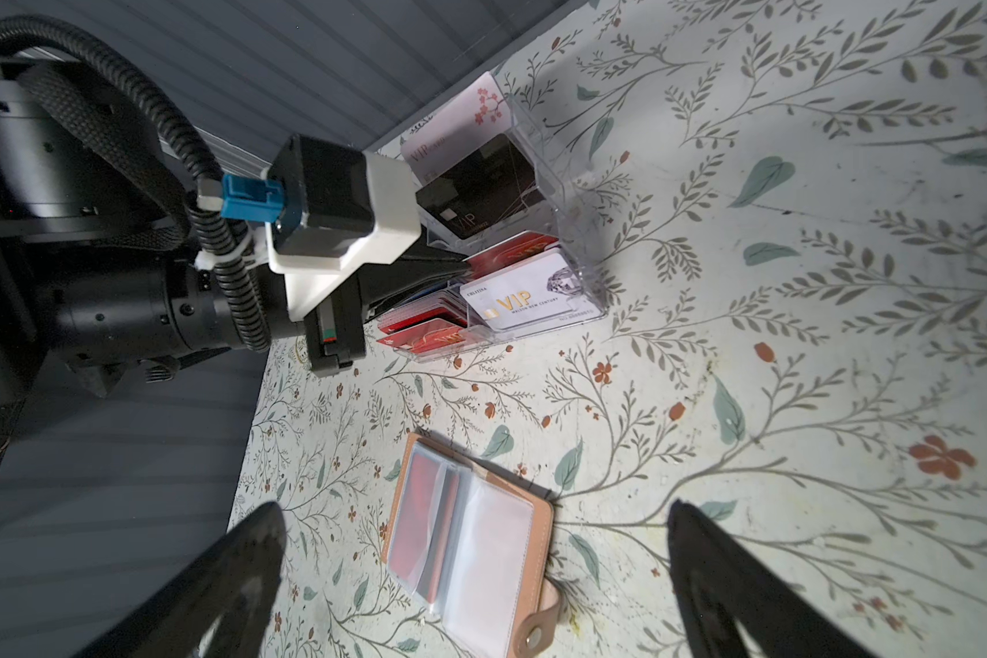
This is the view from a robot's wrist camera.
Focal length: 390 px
### The spot occupied by the black card at (478, 187) is where the sleeved card at (424, 506) needs to end up; what move in the camera's left/right, up/down and forward/back directions gets it there? (Unit: metres) Count right and up and forward as positive.
[0.043, 0.221, -0.046]

### to line up with the white card at (531, 301), should the gripper go left or right?
right

### Do the gripper's fingertips sit more than 0.29 m away from the red card at (510, 247), measured in a straight line? True or false?
false

### Which way does the black card at (478, 187) have to go in the picture to reach the white card at (531, 301)? Up or down?
down

